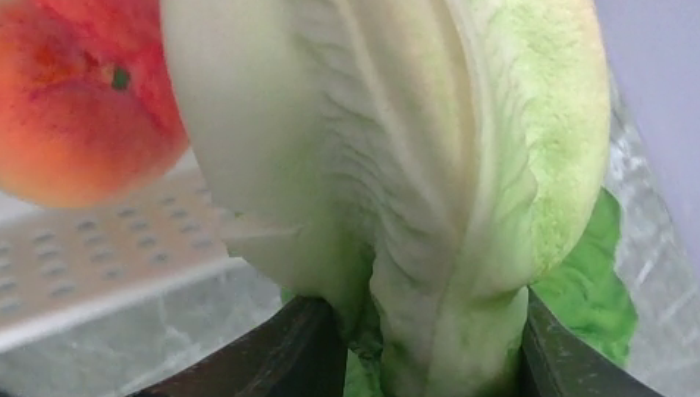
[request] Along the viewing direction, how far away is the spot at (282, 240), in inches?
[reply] The estimated depth of the spot at (282, 240) from the camera is 4.5 inches.
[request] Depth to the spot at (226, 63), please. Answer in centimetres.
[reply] Measured from the camera, the spot at (226, 63) is 10.2 centimetres away.
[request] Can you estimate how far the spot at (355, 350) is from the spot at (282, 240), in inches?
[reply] Going straight from the spot at (282, 240) to the spot at (355, 350) covers 1.1 inches.
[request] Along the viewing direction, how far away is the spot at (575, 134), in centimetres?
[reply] In this image, the depth of the spot at (575, 134) is roughly 10.5 centimetres.
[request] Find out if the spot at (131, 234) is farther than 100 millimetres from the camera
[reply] yes
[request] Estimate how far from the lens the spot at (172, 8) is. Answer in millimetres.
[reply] Measured from the camera, the spot at (172, 8) is 104 millimetres away.
